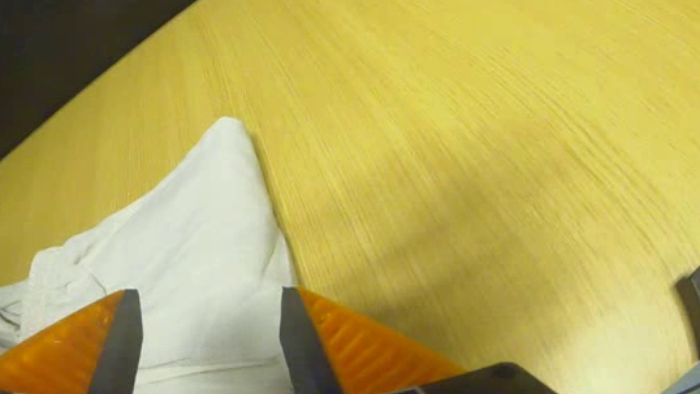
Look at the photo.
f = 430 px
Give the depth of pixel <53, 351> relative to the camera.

0.091 m.

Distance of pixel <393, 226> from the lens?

0.287 m.

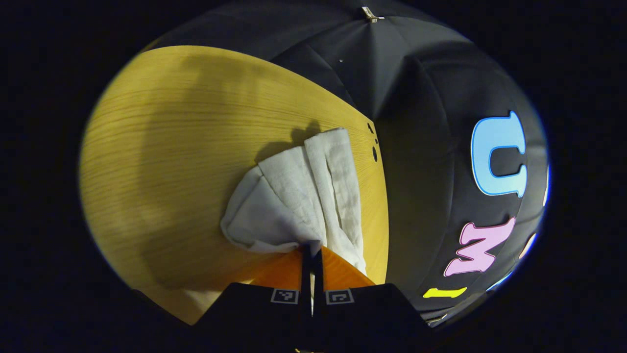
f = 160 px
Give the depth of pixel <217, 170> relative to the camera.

0.094 m.

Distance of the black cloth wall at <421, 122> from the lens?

0.439 m.

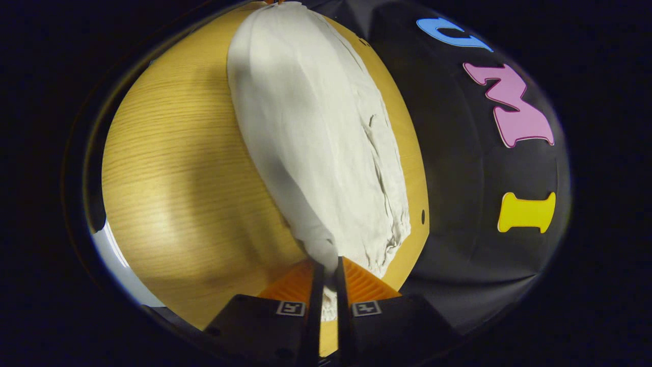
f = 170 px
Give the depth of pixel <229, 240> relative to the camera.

0.098 m.

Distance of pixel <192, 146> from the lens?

0.082 m.

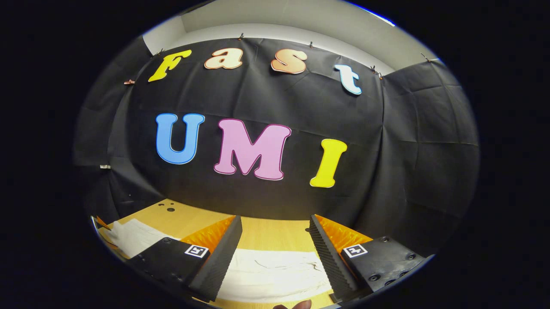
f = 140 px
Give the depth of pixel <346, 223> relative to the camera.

0.657 m.

